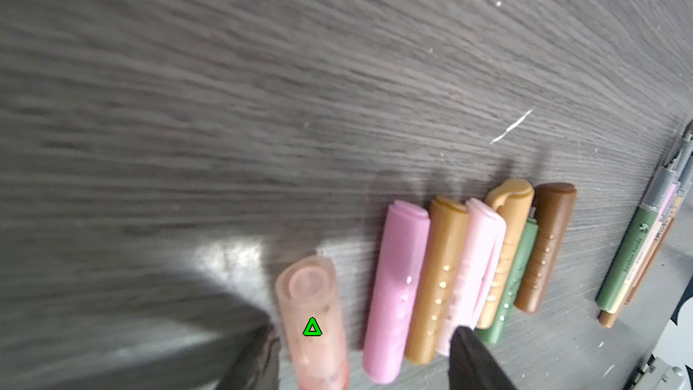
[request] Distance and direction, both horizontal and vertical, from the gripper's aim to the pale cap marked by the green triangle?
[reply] Translate 1.1 centimetres to the left and 0.9 centimetres up.
